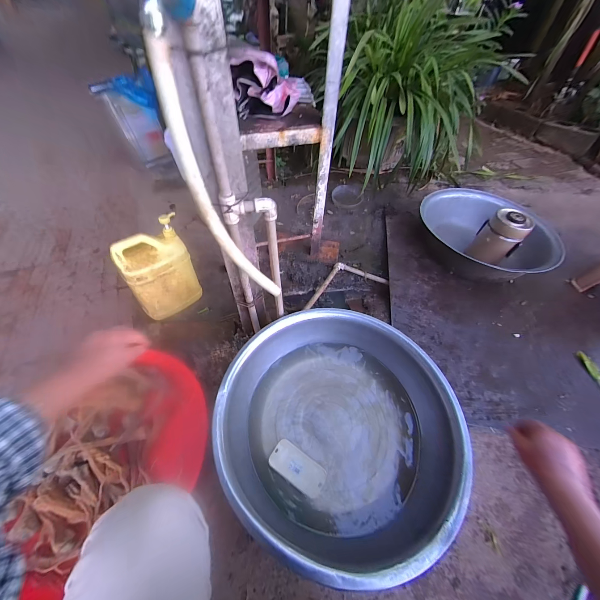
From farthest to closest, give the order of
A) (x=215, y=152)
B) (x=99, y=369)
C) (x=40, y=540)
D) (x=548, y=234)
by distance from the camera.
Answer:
(x=548, y=234), (x=40, y=540), (x=215, y=152), (x=99, y=369)

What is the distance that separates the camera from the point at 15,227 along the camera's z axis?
4.023ft

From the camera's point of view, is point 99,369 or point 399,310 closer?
point 99,369

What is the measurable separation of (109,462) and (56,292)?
0.743 metres

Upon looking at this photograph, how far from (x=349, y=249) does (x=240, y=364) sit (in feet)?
2.761

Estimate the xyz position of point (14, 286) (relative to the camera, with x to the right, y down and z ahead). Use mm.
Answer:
(-1094, -50, 974)

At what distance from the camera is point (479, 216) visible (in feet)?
3.800

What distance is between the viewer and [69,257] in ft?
3.556

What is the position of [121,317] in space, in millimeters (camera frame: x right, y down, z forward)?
(-636, 61, 907)

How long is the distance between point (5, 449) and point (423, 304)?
1.098 metres

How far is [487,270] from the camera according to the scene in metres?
1.072

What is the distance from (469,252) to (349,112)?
87.8cm

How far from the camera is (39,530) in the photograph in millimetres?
544

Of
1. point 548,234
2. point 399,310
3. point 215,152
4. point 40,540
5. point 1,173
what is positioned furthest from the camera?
point 1,173

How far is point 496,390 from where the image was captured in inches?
30.75

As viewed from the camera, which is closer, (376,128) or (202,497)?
(202,497)

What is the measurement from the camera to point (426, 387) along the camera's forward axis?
2.197 ft

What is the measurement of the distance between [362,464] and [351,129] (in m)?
1.483

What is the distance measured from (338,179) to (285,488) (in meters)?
1.548

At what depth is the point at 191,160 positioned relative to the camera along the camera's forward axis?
30.6 centimetres

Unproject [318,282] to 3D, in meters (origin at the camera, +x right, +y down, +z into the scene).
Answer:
(0.081, -0.077, 1.114)

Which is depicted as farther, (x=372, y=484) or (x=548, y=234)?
(x=548, y=234)

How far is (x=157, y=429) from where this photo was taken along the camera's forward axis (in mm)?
661
